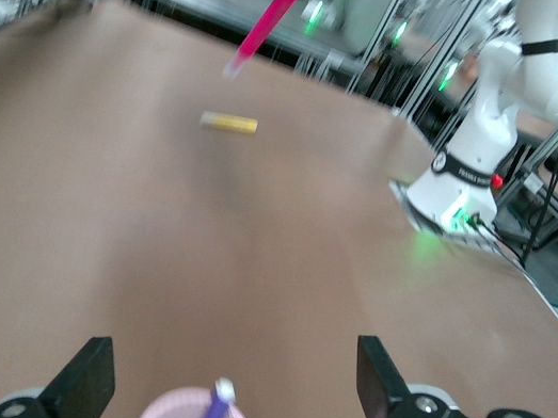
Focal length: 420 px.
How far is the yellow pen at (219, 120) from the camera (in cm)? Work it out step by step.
Real size ≈ 13.0 cm
Opposite edges: (200, 117), (256, 127)
Size in the image = √((256 − 200)² + (127 − 117)²) = 57 px
Depth = focal length × real size / size in the image = 420 × 13.0 / 57 = 95.8 cm
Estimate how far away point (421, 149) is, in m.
1.32
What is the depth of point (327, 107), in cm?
130.6
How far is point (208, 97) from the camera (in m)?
1.00
